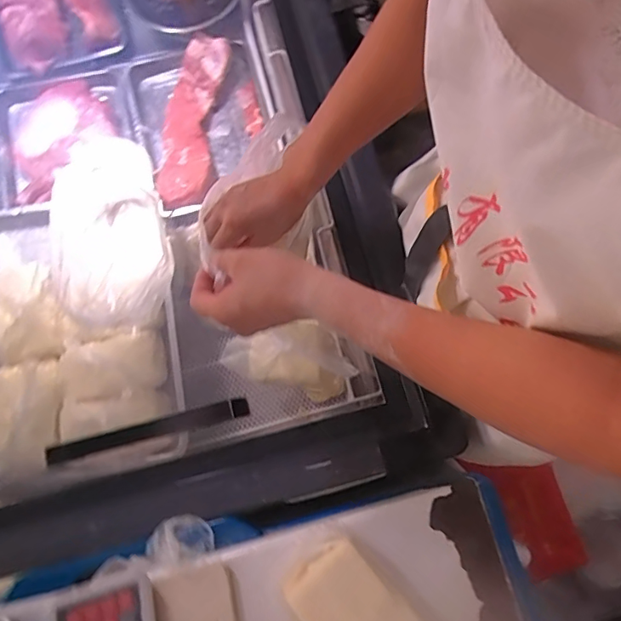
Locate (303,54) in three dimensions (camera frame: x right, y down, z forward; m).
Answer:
(-0.012, -0.428, 0.813)

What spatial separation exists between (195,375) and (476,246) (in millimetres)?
716

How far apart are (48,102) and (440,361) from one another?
1155mm

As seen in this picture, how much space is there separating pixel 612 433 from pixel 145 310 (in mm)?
547

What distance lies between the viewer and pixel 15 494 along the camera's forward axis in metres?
0.77

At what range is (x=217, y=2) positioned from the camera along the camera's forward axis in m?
1.17

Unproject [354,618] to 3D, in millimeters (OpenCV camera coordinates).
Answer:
(45, 320, 503)

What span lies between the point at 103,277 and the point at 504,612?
0.67 m

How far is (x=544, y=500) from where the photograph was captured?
1264 mm

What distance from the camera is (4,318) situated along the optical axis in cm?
83.2

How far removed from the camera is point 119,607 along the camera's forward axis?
19.47 inches

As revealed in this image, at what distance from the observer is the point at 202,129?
3.757ft

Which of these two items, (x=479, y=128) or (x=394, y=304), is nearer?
(x=479, y=128)

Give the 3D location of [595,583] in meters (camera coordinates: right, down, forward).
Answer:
(0.810, 0.776, 1.383)

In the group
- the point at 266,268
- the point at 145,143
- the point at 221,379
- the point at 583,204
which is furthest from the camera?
the point at 145,143

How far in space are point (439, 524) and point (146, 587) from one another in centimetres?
33.2

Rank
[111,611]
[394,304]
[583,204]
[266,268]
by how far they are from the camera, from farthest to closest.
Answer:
1. [111,611]
2. [266,268]
3. [394,304]
4. [583,204]

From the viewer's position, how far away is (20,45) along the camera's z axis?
3.769ft

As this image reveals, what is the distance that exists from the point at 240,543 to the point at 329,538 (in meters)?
0.12

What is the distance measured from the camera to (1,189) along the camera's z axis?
1.11 m

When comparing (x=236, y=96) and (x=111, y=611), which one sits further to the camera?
(x=236, y=96)

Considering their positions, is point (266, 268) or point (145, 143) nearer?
point (266, 268)

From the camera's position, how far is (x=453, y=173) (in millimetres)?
351
